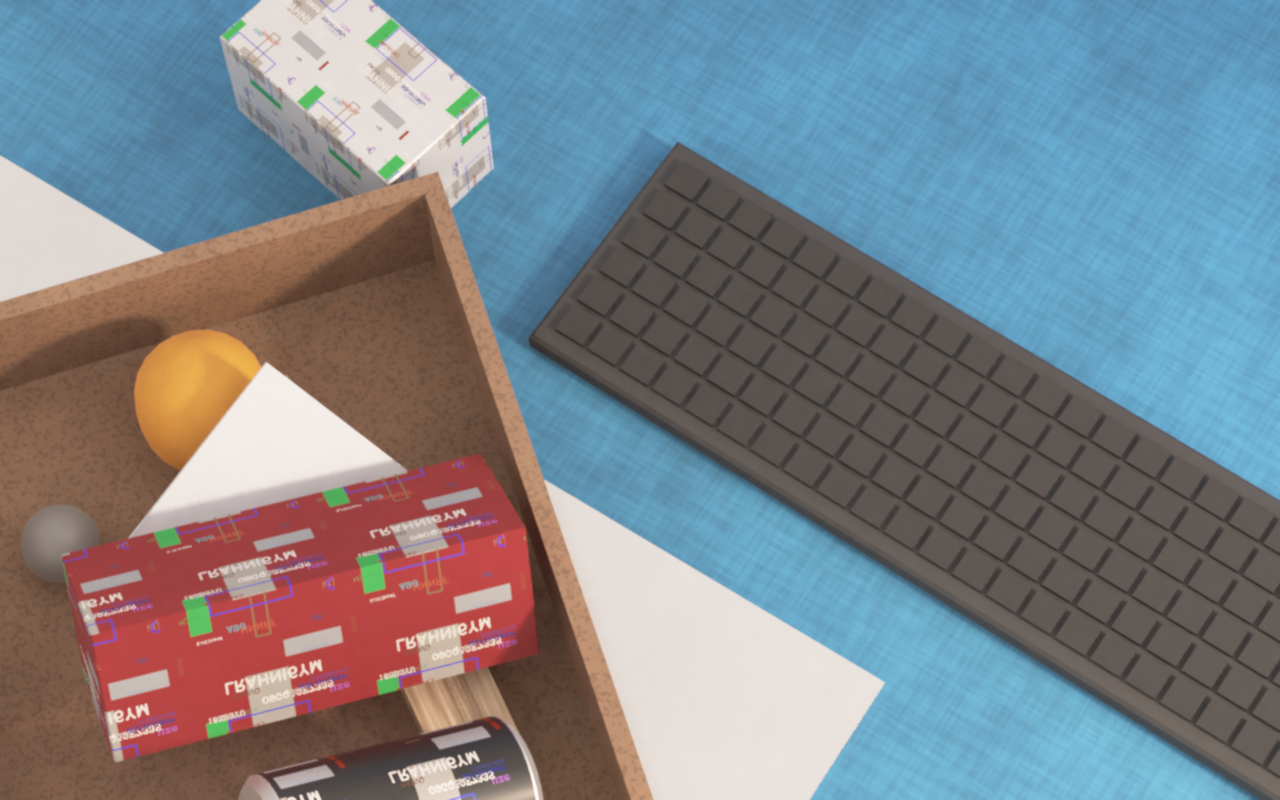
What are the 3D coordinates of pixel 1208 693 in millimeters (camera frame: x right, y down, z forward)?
(264, 136, 1597)

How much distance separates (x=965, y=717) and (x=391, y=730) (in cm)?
26.9

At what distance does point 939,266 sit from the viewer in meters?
1.70

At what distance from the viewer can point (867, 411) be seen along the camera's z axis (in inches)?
65.24

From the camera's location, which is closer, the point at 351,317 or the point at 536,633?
the point at 536,633

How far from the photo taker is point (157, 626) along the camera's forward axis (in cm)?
150.4

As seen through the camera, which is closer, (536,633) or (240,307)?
(536,633)

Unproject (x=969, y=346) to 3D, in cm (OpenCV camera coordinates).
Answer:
(16.0, -2.6, 166.7)

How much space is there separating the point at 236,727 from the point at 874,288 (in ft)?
1.26

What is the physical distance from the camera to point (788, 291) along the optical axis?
1680 mm

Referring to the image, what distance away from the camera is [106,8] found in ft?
5.80

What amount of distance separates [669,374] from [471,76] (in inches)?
7.95

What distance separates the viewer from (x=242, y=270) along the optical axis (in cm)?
164.7

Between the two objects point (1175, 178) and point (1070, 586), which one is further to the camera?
point (1175, 178)

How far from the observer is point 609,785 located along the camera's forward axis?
5.227ft

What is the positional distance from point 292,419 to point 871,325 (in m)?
0.29

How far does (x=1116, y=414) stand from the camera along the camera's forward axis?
165.4 centimetres
